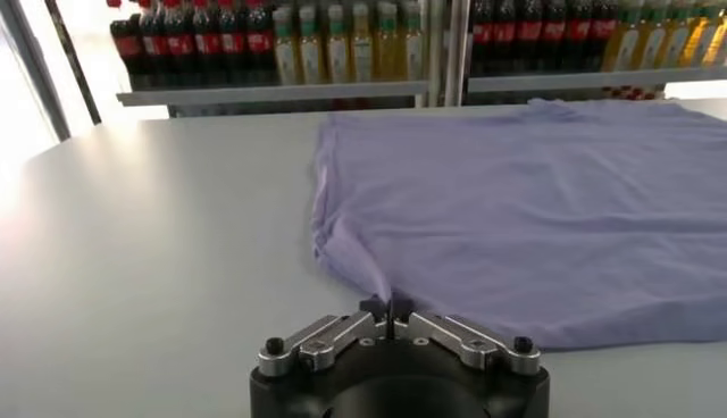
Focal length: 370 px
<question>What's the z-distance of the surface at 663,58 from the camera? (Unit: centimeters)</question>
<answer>109.3</answer>
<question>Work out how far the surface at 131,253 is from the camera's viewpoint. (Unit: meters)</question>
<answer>0.295</answer>
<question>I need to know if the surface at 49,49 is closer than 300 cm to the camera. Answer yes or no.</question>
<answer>Yes</answer>
